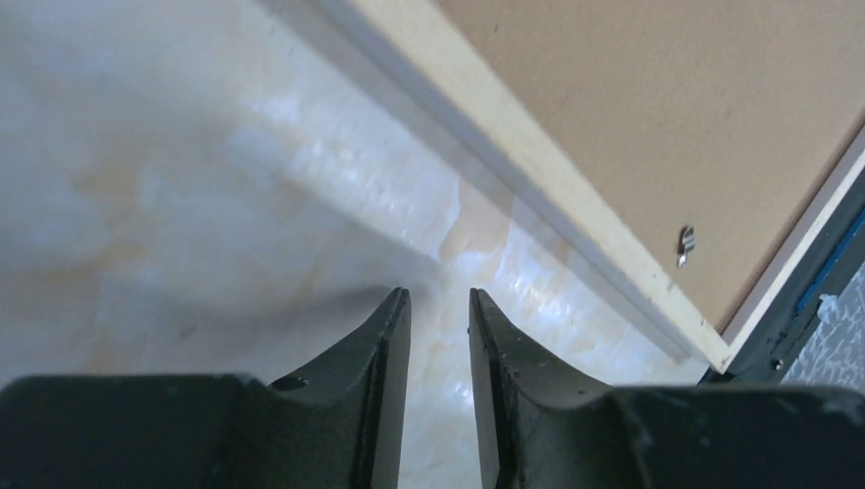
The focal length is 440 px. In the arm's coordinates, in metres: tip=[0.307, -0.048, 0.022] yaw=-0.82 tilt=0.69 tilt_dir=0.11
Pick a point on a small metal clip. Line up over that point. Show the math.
Small metal clip: at (689, 241)
Spot straight below the gripper: (424, 287)
Error right in the image ~ 0.142 m
Error up in the image ~ -0.002 m
Image right, in the arm's axes = (cos(yaw), sin(yaw)) = (cos(-0.82), sin(-0.82)) = (0.682, -0.731)
Image up, in the arm's axes = (-sin(yaw), cos(yaw)) = (0.731, 0.682)
Move = error right * image right + error up * image up = 0.142 * (0.682, -0.731) + (-0.002) * (0.731, 0.682) = (0.095, -0.105) m
Target = tip + move = (0.307, -0.048) + (0.095, -0.105) = (0.402, -0.153) m
Length of the move = sqrt(0.095**2 + (-0.105)**2) = 0.142 m
Lined up already (within 0.02 m)? 0.142 >= 0.02, so no
